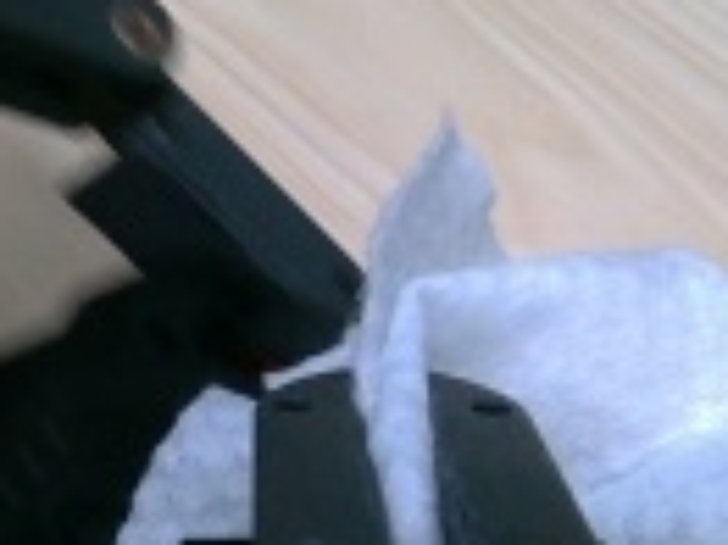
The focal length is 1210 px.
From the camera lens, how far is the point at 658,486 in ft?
0.291

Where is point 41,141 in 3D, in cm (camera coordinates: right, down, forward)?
(-5.5, -2.2, 20.4)

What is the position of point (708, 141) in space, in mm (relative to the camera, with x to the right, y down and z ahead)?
(57, -21, 210)

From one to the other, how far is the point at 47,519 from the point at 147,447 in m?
0.015

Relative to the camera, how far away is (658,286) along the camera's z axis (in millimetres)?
92

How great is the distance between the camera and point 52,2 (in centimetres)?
12.7

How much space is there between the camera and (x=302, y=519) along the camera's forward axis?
7.4 centimetres

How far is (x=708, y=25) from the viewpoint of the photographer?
23.2cm

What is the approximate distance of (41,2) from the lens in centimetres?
12.6

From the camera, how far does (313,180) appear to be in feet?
0.654

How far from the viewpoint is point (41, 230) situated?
189mm

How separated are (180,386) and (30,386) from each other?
0.016 m

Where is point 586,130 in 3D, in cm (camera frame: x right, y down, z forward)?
(3.7, -2.3, 21.1)

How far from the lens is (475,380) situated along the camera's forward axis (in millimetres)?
88
